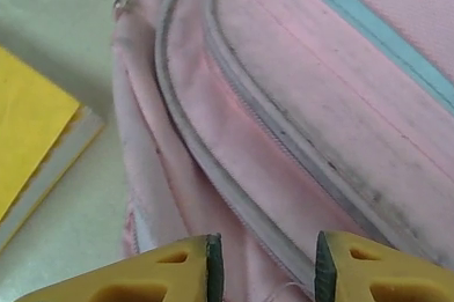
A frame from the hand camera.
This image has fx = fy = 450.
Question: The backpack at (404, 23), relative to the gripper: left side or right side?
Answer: right

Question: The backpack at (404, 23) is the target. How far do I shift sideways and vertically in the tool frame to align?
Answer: 47mm right and 23mm up

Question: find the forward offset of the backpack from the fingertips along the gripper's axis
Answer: 91mm

